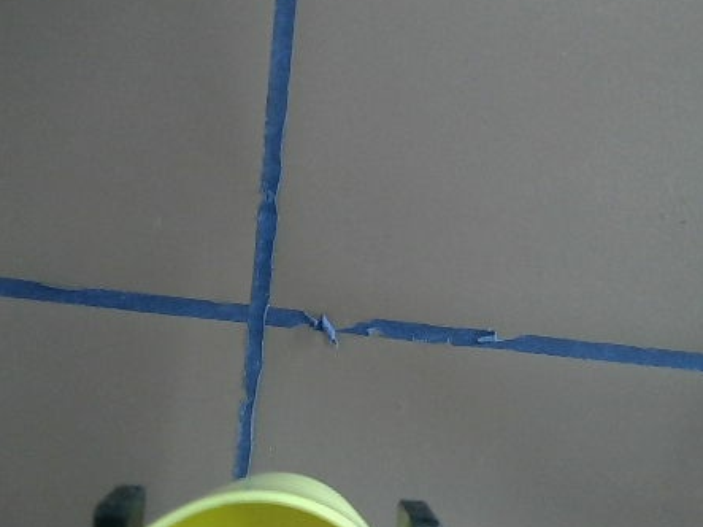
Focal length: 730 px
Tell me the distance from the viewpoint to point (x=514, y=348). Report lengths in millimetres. about 387 mm
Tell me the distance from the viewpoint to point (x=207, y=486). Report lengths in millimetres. about 393 mm
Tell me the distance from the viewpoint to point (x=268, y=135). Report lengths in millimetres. about 362 mm
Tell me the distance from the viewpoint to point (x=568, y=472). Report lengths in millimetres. about 401 mm
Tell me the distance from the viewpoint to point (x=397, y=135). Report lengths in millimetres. about 365 mm
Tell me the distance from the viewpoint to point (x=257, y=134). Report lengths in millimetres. about 362 mm
